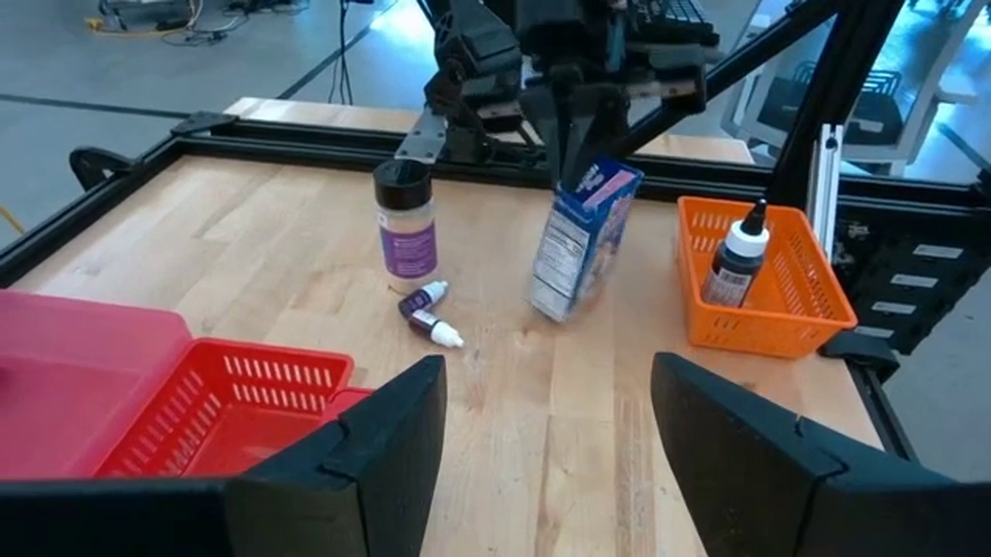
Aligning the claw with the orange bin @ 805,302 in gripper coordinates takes 245 mm to the right and 102 mm down.
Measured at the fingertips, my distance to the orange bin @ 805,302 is 393 mm.
